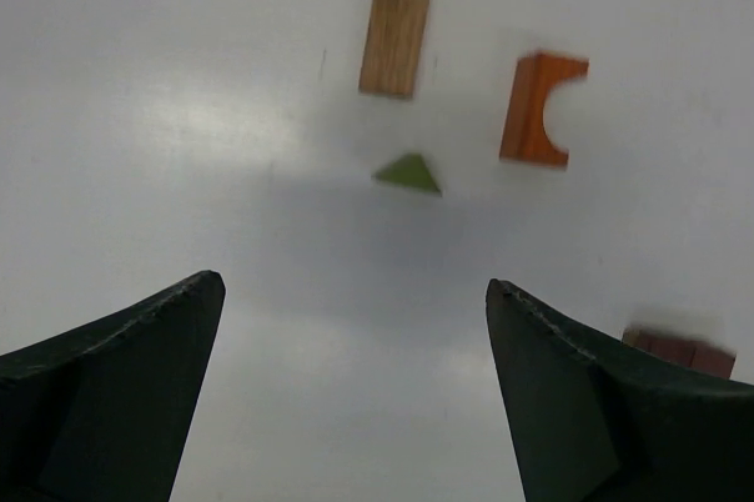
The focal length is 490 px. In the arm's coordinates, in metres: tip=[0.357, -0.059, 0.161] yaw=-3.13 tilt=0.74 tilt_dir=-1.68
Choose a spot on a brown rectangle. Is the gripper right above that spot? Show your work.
Brown rectangle: at (400, 9)
Spot straight below the gripper: (334, 222)
Error right in the image ~ 0.034 m
Error up in the image ~ 0.118 m
Image right, in the arm's axes = (cos(yaw), sin(yaw)) = (cos(-3.13), sin(-3.13)) = (-1.000, -0.012)
Image up, in the arm's axes = (-sin(yaw), cos(yaw)) = (0.012, -1.000)
Move = error right * image right + error up * image up = 0.034 * (-1.000, -0.012) + 0.118 * (0.012, -1.000) = (-0.033, -0.118) m
Target = tip + move = (0.357, -0.059) + (-0.033, -0.118) = (0.324, -0.177) m
Length of the move = sqrt((-0.033)**2 + (-0.118)**2) = 0.123 m
Lined up (within 0.02 m)? 0.123 >= 0.02, so no
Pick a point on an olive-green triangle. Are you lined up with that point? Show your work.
Olive-green triangle: at (408, 171)
Spot straight below the gripper: (334, 222)
Error right in the image ~ 0.044 m
Error up in the image ~ 0.030 m
Image right, in the arm's axes = (cos(yaw), sin(yaw)) = (cos(-3.13), sin(-3.13)) = (-1.000, -0.012)
Image up, in the arm's axes = (-sin(yaw), cos(yaw)) = (0.012, -1.000)
Move = error right * image right + error up * image up = 0.044 * (-1.000, -0.012) + 0.030 * (0.012, -1.000) = (-0.044, -0.031) m
Target = tip + move = (0.357, -0.059) + (-0.044, -0.031) = (0.313, -0.090) m
Length of the move = sqrt((-0.044)**2 + (-0.031)**2) = 0.054 m
Lined up (within 0.02 m)? 0.054 >= 0.02, so no
